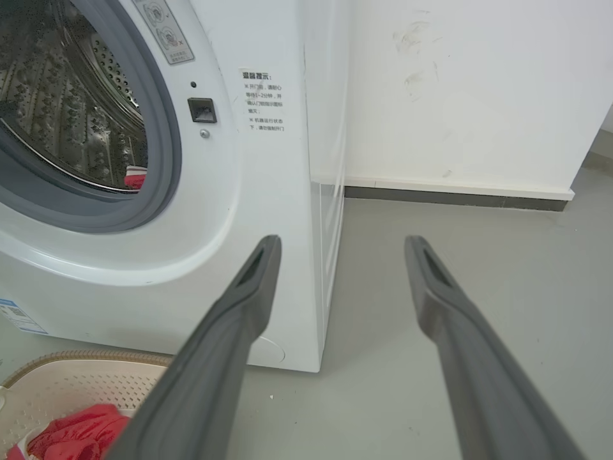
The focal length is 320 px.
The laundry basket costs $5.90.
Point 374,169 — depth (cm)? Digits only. 92.4
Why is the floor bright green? The floor isn't bright green; it is grey.
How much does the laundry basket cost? $5.90
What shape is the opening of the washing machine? Round
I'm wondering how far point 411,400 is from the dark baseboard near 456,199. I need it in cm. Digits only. 61.4
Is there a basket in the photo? Yes, at the lower left
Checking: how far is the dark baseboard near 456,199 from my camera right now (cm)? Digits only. 91.8
